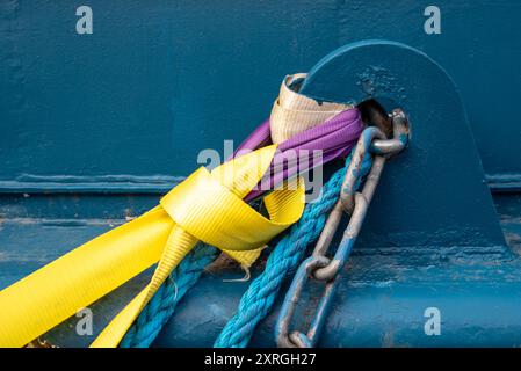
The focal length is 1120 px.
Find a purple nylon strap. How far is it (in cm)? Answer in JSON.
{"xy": [305, 146], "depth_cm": 137.8}
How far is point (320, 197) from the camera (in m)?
1.36
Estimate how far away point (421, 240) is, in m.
1.42
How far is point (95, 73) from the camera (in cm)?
156.5
